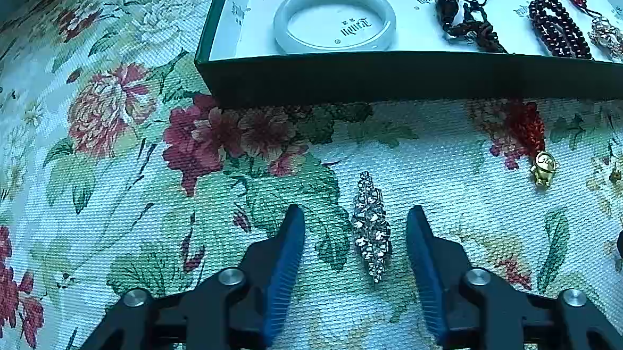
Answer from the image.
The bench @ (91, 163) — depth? Depth: 13.4cm.
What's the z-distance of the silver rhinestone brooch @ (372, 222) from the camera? Its depth is about 11.9cm.
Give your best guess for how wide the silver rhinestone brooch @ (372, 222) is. 1.4cm
